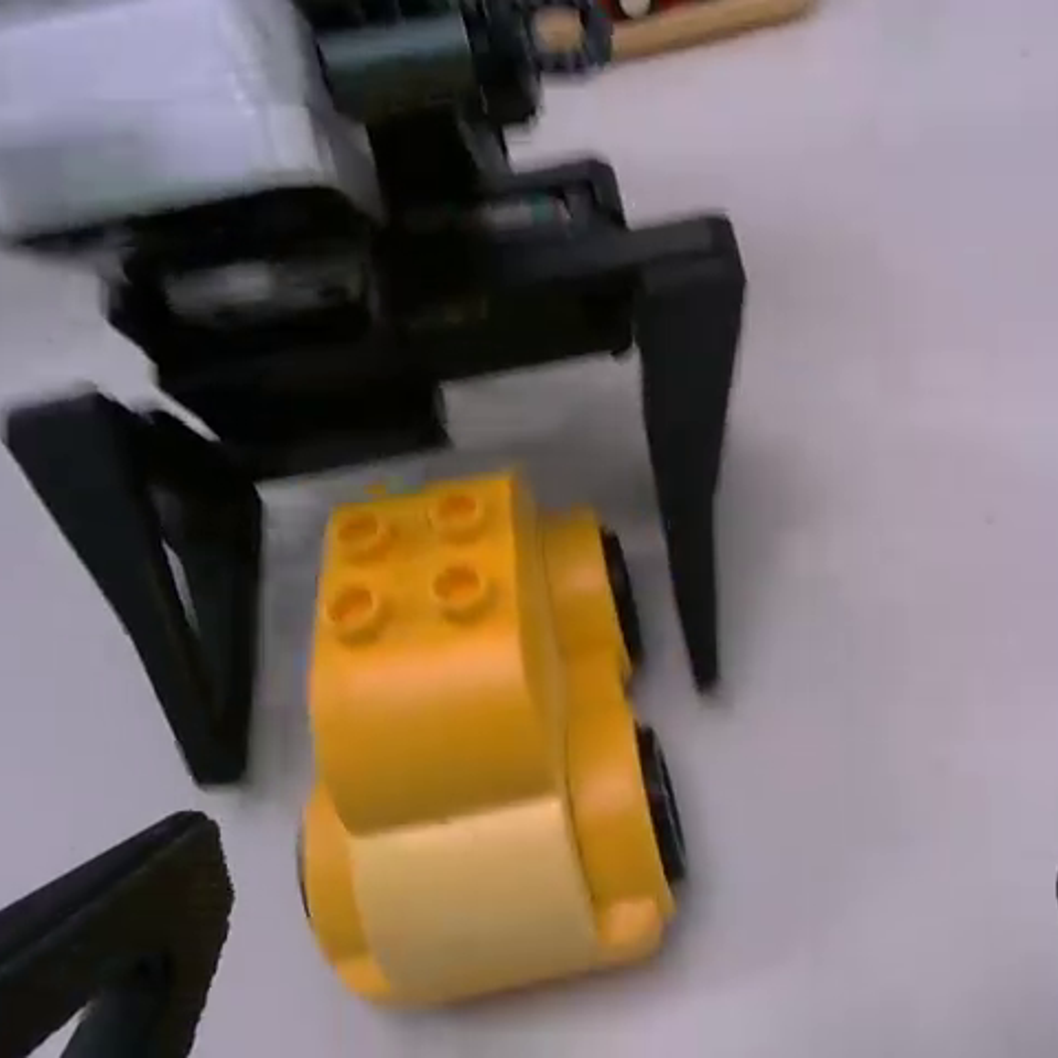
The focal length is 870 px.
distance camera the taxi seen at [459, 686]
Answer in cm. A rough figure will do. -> 12
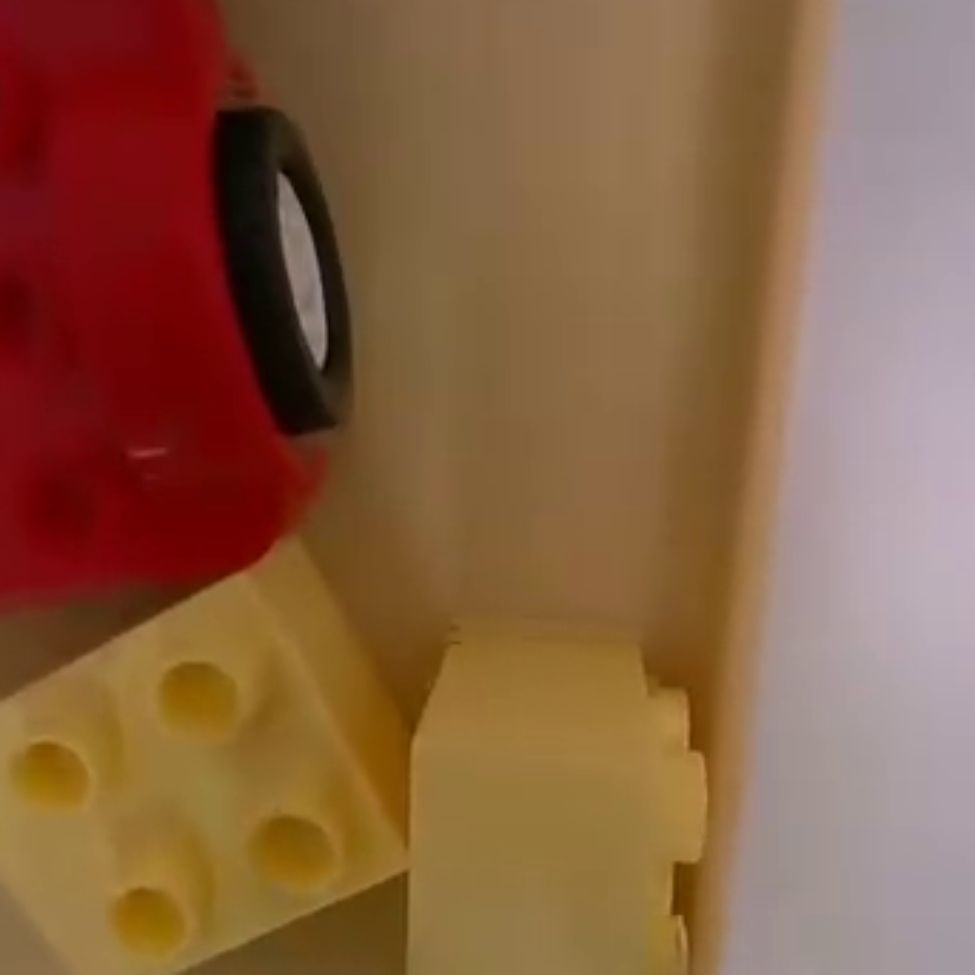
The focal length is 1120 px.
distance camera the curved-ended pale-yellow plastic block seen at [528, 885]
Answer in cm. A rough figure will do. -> 9
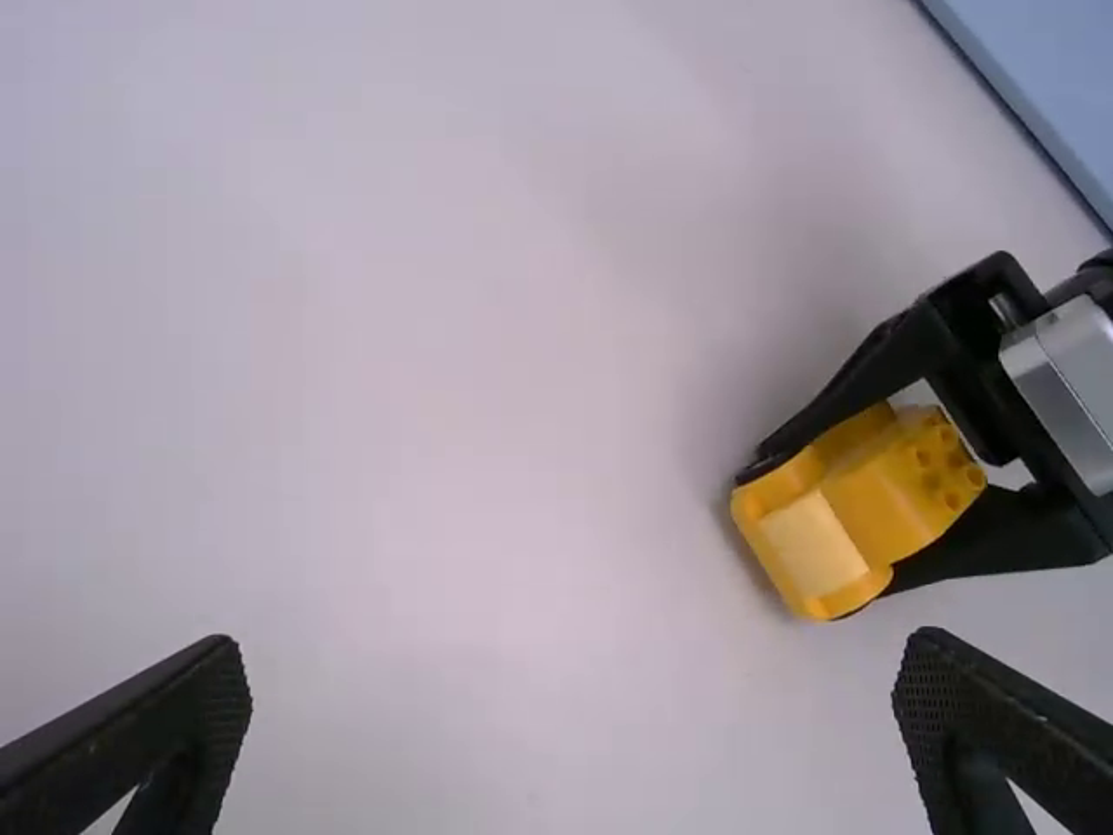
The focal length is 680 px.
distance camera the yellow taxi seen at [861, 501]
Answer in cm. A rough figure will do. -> 22
